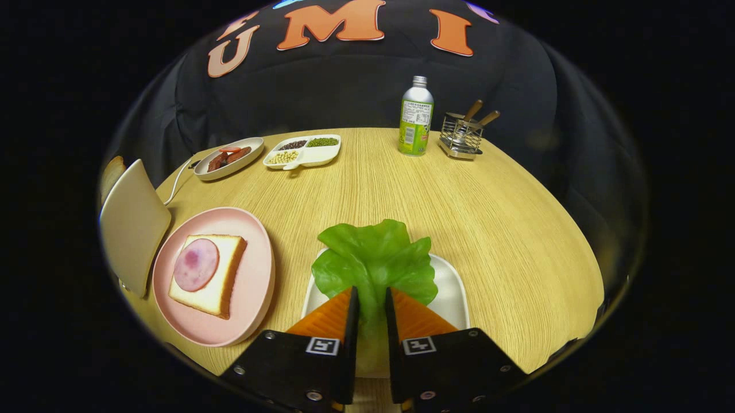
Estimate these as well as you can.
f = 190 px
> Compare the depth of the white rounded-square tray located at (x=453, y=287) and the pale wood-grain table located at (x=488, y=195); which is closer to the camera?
white rounded-square tray
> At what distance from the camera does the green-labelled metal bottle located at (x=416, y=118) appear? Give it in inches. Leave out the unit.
12
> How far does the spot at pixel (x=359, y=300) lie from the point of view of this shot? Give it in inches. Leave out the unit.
5
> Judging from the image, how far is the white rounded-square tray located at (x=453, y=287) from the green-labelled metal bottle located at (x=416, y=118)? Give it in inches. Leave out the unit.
13
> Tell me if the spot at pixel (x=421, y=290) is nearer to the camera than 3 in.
no
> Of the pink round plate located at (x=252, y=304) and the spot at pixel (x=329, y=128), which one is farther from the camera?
spot at pixel (x=329, y=128)
